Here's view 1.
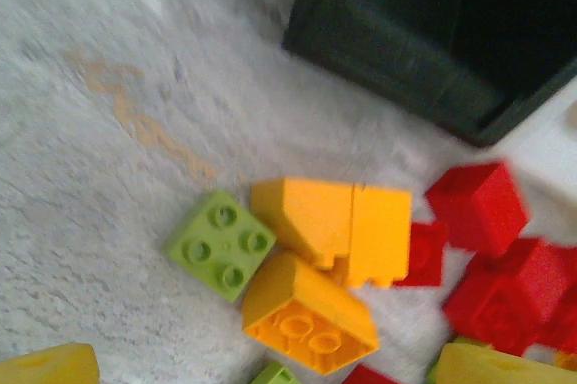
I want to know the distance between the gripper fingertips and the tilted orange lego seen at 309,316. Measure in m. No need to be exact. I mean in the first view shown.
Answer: 0.06 meters.
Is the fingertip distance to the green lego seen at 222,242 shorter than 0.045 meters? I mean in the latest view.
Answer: No.
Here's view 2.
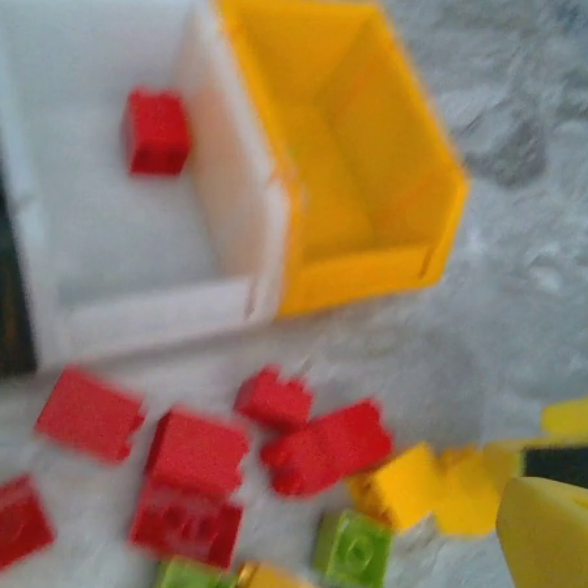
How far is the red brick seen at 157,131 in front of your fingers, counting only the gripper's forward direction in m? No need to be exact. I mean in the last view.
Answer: 0.24 meters.
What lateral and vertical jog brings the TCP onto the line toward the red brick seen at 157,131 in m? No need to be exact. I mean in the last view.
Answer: Left 0.05 meters, up 0.04 meters.
